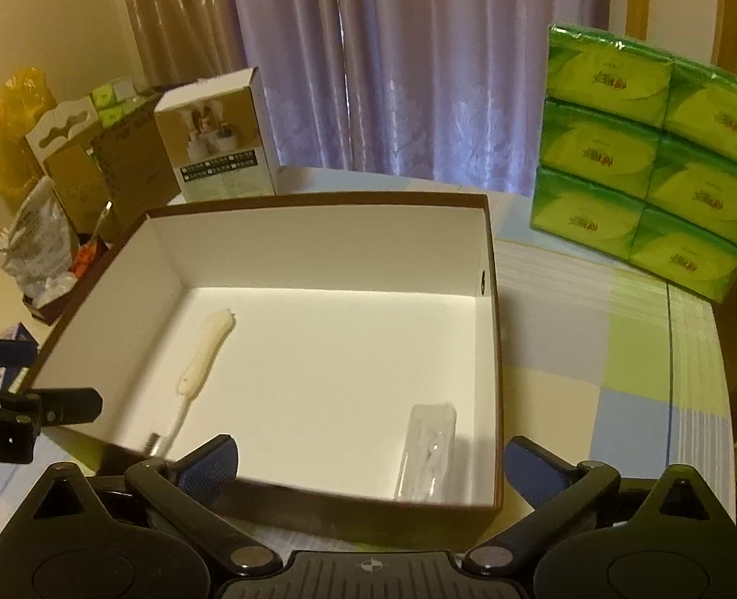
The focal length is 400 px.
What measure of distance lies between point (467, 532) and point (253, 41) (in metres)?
1.615

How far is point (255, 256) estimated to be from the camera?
404mm

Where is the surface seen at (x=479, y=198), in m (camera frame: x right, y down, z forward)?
(0.090, -0.083, 0.318)

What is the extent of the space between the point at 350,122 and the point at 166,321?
1.191m

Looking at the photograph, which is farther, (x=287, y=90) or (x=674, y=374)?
(x=287, y=90)

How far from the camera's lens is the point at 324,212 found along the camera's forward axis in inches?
13.91

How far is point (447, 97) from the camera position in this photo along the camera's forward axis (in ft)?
4.119

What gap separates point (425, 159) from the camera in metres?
1.454

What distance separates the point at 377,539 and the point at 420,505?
93 mm

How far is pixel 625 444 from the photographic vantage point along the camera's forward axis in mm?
270

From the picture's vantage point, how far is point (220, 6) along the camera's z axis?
1.142 m

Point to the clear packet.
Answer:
(429, 454)

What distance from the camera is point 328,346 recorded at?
14.68 inches

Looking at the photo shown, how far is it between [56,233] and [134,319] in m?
0.906

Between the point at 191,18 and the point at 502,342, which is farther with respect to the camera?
the point at 191,18

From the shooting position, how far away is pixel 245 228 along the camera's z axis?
379 millimetres

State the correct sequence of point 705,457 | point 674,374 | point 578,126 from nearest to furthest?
point 705,457
point 674,374
point 578,126

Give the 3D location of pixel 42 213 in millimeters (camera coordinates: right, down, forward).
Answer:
(-931, -277, 881)
